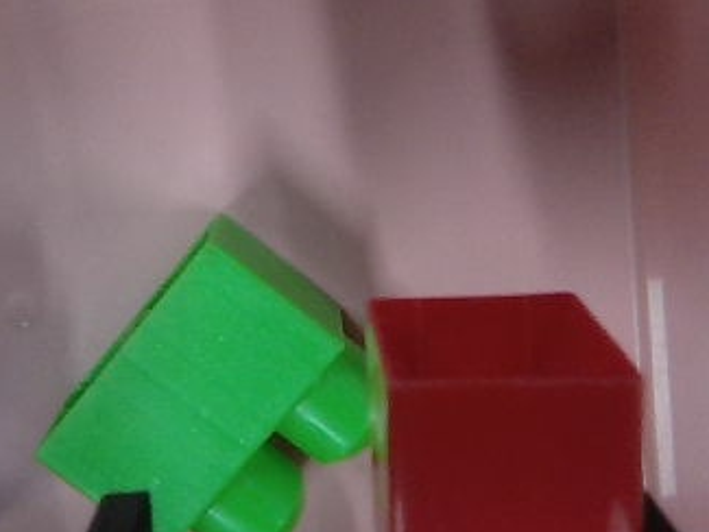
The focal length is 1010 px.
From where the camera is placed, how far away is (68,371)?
255mm

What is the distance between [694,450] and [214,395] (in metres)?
0.110

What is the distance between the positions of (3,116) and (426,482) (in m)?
0.152

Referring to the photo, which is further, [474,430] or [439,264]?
[439,264]

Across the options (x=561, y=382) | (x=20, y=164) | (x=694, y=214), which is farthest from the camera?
(x=20, y=164)

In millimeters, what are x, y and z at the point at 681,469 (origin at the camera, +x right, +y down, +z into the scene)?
(78, 48, 253)

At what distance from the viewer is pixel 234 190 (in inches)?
9.69

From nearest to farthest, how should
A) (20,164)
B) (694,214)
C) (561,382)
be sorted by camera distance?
(561,382) → (694,214) → (20,164)

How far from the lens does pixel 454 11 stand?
23.9cm

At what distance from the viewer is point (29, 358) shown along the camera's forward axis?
0.254m

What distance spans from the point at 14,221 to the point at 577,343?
0.147m

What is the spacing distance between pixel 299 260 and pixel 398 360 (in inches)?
3.42

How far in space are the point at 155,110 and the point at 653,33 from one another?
116 mm

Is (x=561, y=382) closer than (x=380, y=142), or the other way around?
(x=561, y=382)

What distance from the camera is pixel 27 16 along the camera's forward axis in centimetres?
23.5

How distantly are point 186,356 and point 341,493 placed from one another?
6.8 centimetres

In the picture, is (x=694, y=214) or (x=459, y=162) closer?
(x=694, y=214)

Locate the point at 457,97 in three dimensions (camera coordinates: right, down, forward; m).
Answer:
(0.025, -0.041, 0.243)

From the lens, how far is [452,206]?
0.817 ft

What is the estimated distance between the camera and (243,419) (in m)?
0.223

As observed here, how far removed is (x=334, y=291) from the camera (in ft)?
0.830

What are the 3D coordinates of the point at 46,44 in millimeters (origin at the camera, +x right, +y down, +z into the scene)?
(-74, -53, 236)

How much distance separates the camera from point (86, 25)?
236mm
